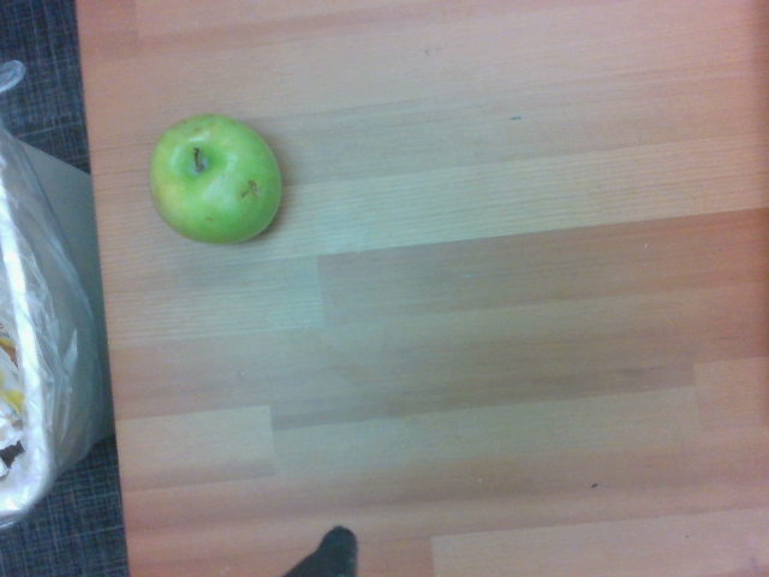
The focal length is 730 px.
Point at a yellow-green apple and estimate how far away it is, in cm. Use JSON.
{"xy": [216, 178], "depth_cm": 36.4}
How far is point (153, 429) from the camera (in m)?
0.41
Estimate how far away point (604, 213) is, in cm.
40.4
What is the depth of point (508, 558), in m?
0.40
